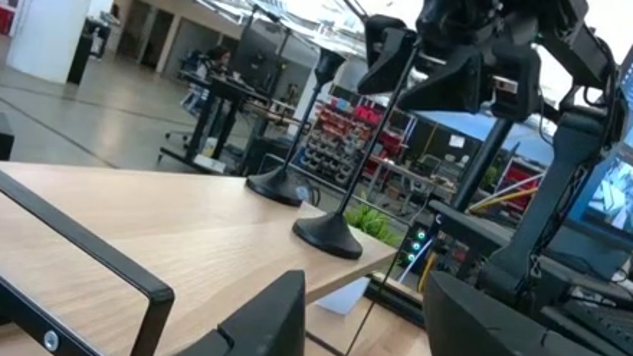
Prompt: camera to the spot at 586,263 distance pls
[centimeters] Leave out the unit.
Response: 97.9

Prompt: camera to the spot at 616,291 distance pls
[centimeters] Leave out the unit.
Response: 91.5

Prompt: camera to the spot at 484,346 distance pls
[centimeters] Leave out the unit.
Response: 7.4

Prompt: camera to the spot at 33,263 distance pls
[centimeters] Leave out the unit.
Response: 20.4

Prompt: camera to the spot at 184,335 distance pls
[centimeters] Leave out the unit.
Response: 19.5

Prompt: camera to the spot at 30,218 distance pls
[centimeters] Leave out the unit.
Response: 24.2

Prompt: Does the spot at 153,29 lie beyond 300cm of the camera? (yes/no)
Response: Yes.

